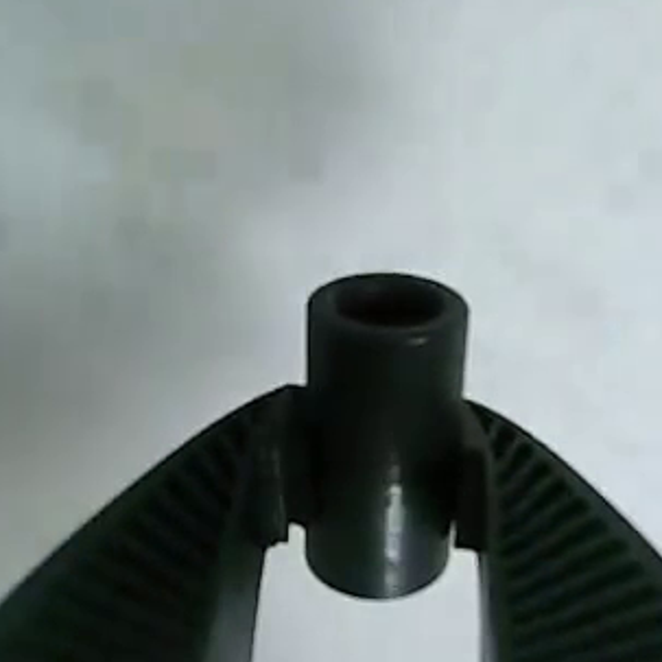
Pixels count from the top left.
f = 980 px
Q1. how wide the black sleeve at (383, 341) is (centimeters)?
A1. 2.1 cm

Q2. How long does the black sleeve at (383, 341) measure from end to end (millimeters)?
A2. 41 mm

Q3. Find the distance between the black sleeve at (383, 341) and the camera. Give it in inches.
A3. 4.4 in

